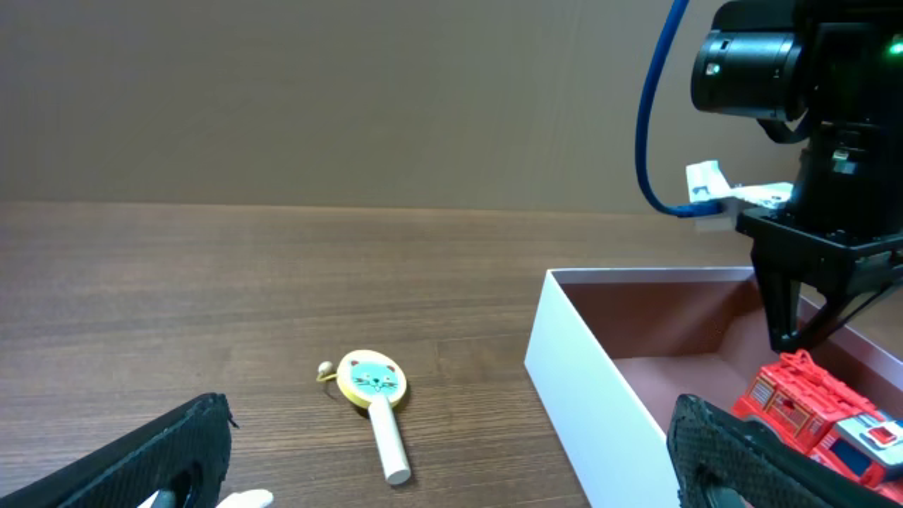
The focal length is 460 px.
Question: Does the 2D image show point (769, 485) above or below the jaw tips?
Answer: below

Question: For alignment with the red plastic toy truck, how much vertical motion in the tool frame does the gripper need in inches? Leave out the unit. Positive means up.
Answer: -5.2

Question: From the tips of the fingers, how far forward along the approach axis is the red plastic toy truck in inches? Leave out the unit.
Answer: 5.0

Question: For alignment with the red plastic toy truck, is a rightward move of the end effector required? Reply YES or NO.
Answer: YES

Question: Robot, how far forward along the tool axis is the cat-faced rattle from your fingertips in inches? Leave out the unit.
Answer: 6.8

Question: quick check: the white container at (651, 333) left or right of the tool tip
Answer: right

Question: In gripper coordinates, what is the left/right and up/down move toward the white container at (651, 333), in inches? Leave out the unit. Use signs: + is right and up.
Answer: [6.4, -6.0]

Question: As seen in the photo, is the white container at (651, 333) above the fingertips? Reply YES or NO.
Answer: YES

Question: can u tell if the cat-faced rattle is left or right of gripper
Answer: left

